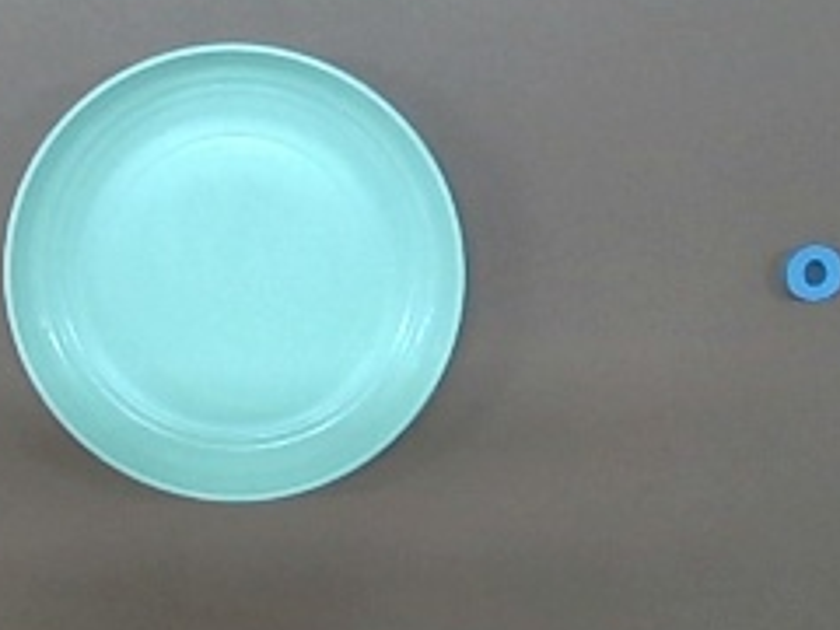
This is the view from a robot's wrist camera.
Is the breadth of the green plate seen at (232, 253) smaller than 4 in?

nope

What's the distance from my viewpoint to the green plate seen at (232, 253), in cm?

roughly 60.0 cm

